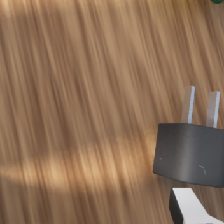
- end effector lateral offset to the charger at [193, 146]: Right 5.4 cm.
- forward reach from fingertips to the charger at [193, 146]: 0.9 cm.
